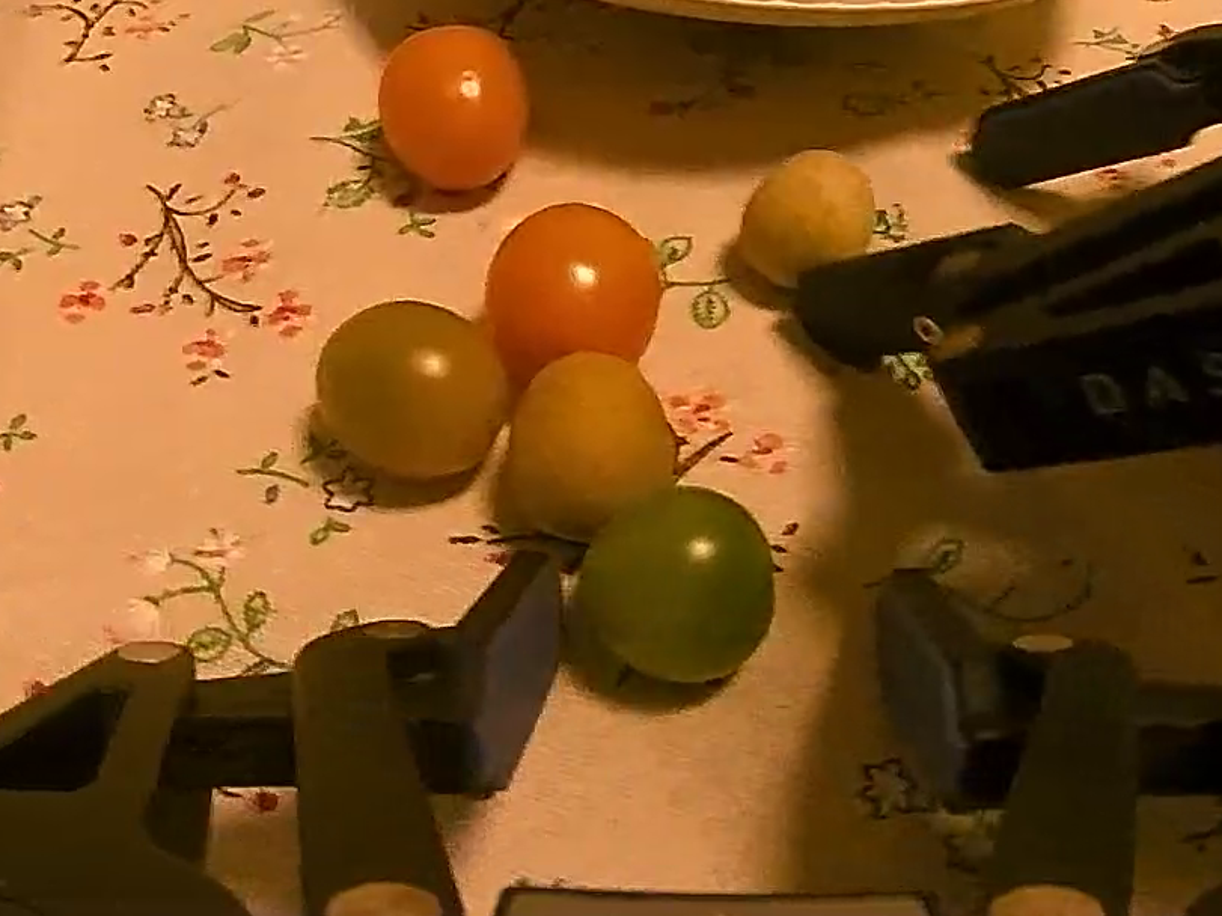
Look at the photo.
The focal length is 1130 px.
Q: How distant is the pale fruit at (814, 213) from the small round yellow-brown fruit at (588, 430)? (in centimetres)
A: 6.6 centimetres
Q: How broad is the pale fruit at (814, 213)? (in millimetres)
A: 28 millimetres
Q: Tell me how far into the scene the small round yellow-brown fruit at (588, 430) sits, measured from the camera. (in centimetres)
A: 16.1 centimetres
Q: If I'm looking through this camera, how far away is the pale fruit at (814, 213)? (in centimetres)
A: 20.3 centimetres
